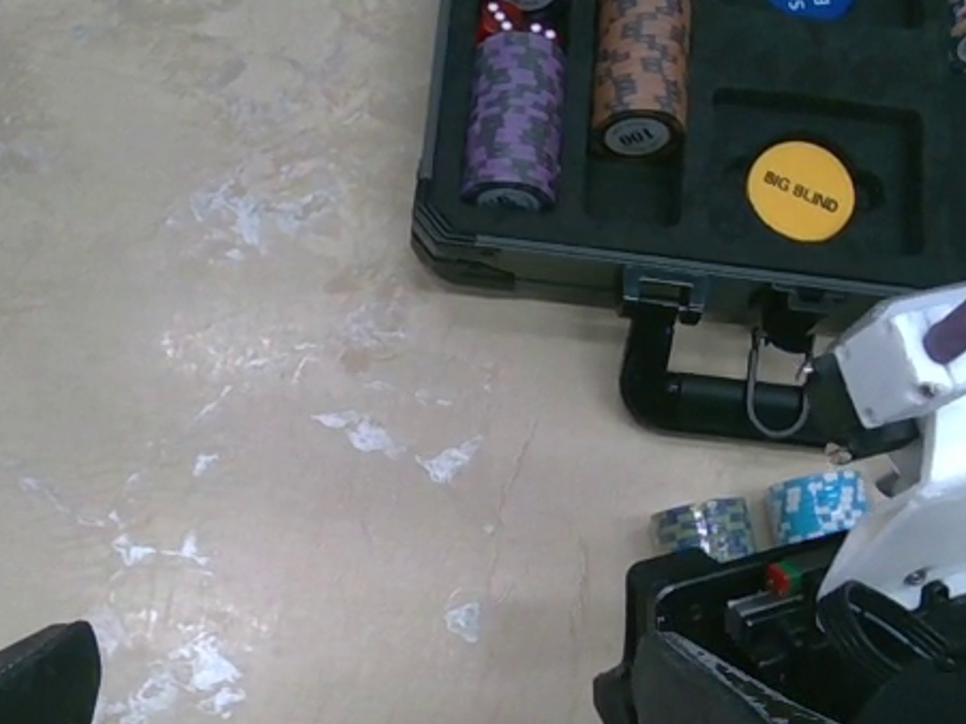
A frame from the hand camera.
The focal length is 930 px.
Q1. How much is the width of the yellow Big Blind button at [797, 183]? Give it in m.
A1. roughly 0.049 metres

Q2. So how far away from us is the yellow Big Blind button at [797, 183] in this picture? Give it in m.
A2. roughly 0.405 metres

